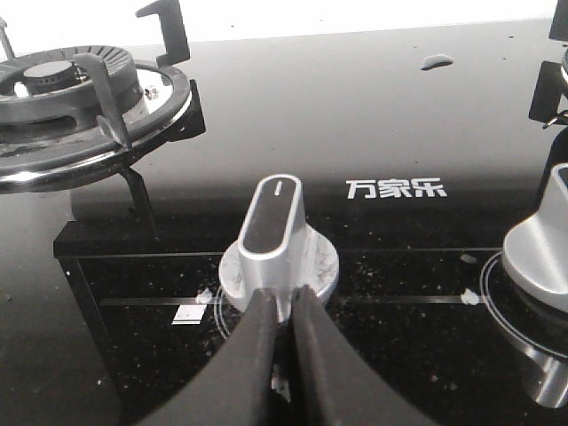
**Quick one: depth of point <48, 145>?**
approximately 27.7 cm

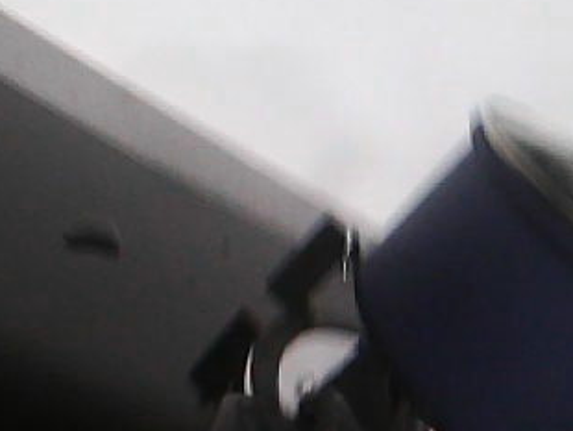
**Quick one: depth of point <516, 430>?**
approximately 27.7 cm

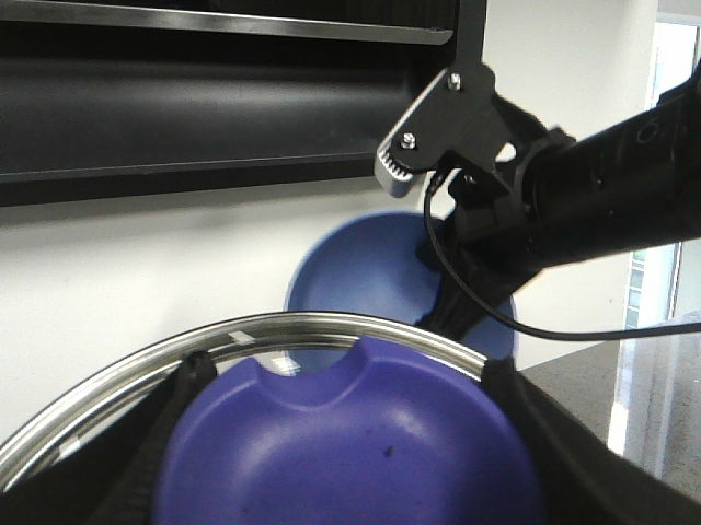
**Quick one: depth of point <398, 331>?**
approximately 18.3 cm

